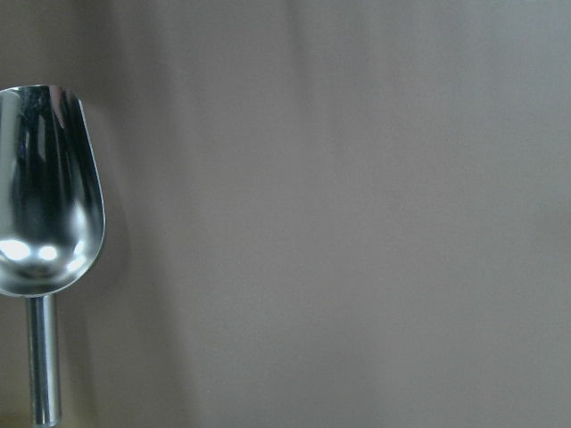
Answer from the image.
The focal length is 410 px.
> What's the length of the vector from pixel (382,109) to pixel (238,256), in meters? Digits only.
0.162
> Guess how far pixel (550,219) is from the lens. Answer in meters. Digits only.
0.353
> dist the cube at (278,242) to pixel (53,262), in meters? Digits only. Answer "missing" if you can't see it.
missing
> Point to a metal scoop, then give the depth in meters. Answer "missing" if you can't see it.
(45,197), 0.276 metres
